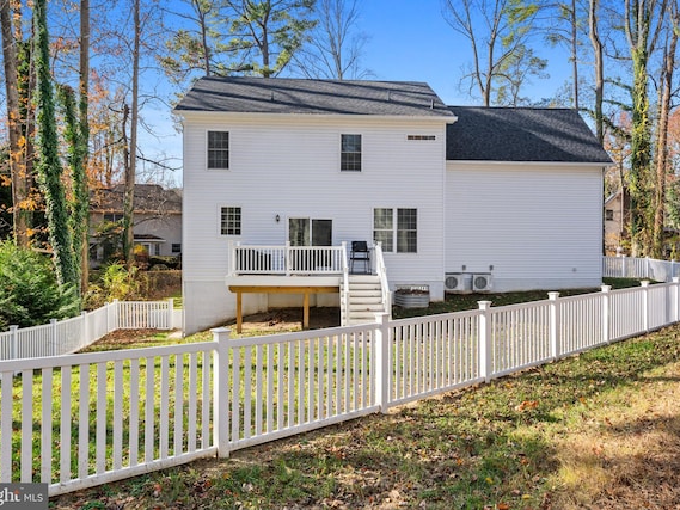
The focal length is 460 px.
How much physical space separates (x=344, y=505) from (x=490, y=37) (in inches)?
1054

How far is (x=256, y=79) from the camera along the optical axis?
16.7 meters

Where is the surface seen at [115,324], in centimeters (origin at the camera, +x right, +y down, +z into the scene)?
(-726, 224, 1508)

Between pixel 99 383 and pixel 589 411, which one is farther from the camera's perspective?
pixel 589 411

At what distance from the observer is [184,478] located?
3692 mm

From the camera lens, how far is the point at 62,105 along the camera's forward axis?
49.4 feet

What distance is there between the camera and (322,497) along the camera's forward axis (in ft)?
11.4

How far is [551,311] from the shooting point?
733 cm

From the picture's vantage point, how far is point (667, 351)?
7.96 meters

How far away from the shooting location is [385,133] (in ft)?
46.8

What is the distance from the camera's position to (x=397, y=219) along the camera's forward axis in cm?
1431

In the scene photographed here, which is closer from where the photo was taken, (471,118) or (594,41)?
(471,118)

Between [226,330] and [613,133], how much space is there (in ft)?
89.7

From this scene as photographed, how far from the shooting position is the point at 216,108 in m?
13.8

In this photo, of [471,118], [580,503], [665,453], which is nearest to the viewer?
[580,503]

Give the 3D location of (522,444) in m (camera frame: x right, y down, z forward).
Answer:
(1.75, 1.82, 4.39)

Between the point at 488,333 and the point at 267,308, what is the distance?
358 inches

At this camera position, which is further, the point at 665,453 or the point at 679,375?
the point at 679,375

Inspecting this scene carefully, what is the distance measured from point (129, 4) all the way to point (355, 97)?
12.2 metres

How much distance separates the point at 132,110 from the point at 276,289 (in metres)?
14.4

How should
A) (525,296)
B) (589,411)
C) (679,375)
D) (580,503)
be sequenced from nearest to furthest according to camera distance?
(580,503) → (589,411) → (679,375) → (525,296)

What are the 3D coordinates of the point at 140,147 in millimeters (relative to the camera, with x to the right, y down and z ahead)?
(-9832, -5304, 22969)

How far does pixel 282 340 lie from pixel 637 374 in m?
5.47
